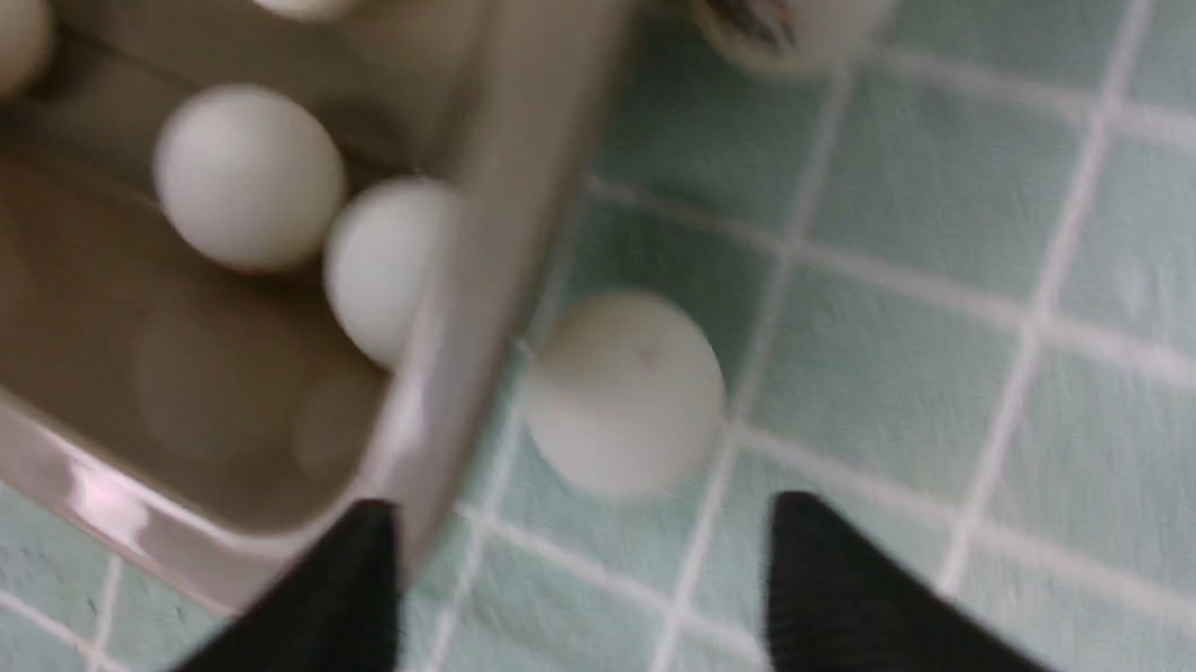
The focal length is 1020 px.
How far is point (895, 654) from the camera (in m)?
0.081
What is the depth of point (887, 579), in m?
0.093
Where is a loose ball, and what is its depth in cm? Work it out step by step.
Position in the image: (627, 392)
Edge pixels: (555, 327), (699, 470)
Span in pixels = sqrt((699 - 555)^2 + (470 - 327)^2) = 203 px
Real span: about 4.3 cm
Distance from the camera = focal length * real span / span in pixels = 1020 * 4.3 / 203 = 21.6 cm
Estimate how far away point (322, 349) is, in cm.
22.4
